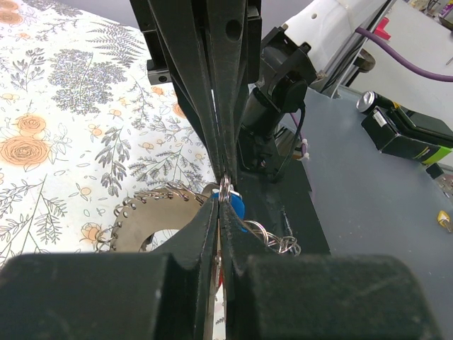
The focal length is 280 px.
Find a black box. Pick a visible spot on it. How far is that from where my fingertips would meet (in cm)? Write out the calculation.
Where the fingertips would meet: pixel (218, 206), depth ≈ 14.9 cm
Black box: pixel (391, 142), depth ≈ 57.8 cm
Forward = object depth - fingertip depth = 57.8 - 14.9 = 42.9 cm
Right of the fingertips ≈ 35.9 cm
Down from the fingertips ≈ -8.2 cm
Distance = √(forward² + right² + down²) = √(42.9² + 35.9² + (-8.2)²) = 56.5 cm
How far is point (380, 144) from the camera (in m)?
0.598
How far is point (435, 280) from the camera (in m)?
0.393
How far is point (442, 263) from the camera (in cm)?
42.4
